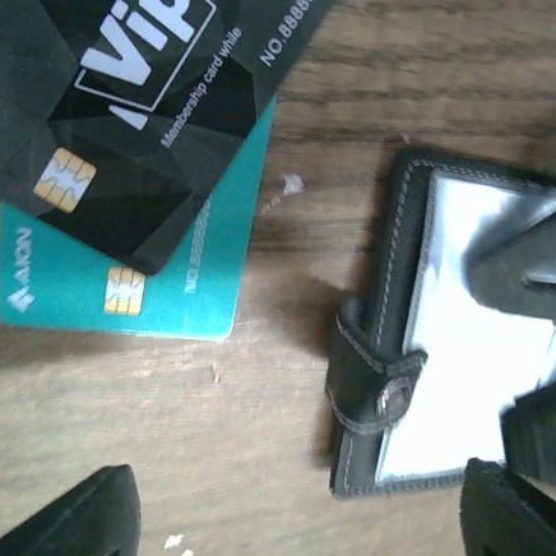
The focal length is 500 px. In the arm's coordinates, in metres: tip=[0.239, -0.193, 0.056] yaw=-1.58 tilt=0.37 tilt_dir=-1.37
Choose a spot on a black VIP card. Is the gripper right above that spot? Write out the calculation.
Black VIP card: at (101, 115)
Where the gripper would land: (237, 379)
Gap right in the image ≈ -0.027 m
Gap up in the image ≈ 0.068 m
Image right, in the arm's axes = (cos(yaw), sin(yaw)) = (cos(-1.58), sin(-1.58)) = (-0.009, -1.000)
Image up, in the arm's axes = (-sin(yaw), cos(yaw)) = (1.000, -0.009)
Move = gap right × image right + gap up × image up = -0.027 × (-0.009, -1.000) + 0.068 × (1.000, -0.009) = (0.068, 0.026) m
Goal = tip + move = (0.239, -0.193) + (0.068, 0.026) = (0.307, -0.167) m
Length of the move = √(0.068² + 0.026²) = 0.073 m
Lined up (within 0.02 m)? 0.073 ≥ 0.02, so no
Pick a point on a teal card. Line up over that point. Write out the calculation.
Teal card: at (58, 283)
Where the gripper would land: (237, 379)
Gap right in the image ≈ -0.040 m
Gap up in the image ≈ 0.033 m
Image right, in the arm's axes = (cos(yaw), sin(yaw)) = (cos(-1.58), sin(-1.58)) = (-0.009, -1.000)
Image up, in the arm's axes = (-sin(yaw), cos(yaw)) = (1.000, -0.009)
Move = gap right × image right + gap up × image up = -0.040 × (-0.009, -1.000) + 0.033 × (1.000, -0.009) = (0.033, 0.040) m
Goal = tip + move = (0.239, -0.193) + (0.033, 0.040) = (0.272, -0.153) m
Length of the move = √(0.033² + 0.040²) = 0.052 m
Lined up before the move (within 0.02 m)? 0.052 ≥ 0.02, so no
